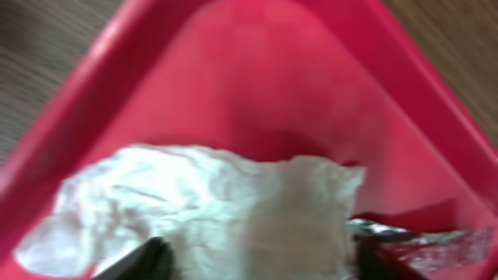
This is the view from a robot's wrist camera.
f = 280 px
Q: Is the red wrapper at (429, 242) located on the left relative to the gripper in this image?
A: nope
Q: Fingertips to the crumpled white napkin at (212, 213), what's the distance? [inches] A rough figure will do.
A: 1 inch
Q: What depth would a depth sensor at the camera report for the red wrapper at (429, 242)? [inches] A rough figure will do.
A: 6 inches
